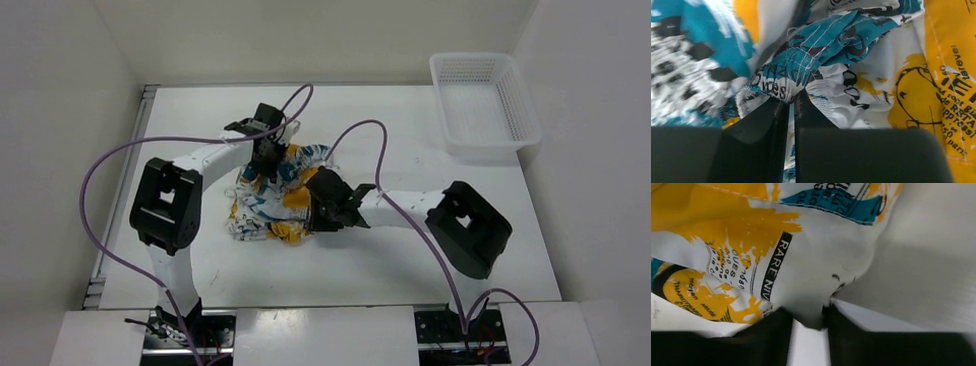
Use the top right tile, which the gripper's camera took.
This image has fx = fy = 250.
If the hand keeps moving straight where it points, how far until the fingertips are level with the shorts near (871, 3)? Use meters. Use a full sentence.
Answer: The gripper's remaining advance to be level with the shorts near (871, 3) is 0.016 m.
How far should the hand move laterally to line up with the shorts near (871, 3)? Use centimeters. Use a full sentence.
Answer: Measured sideways from the fingers, the position of the shorts near (871, 3) is 4.0 cm to the right.
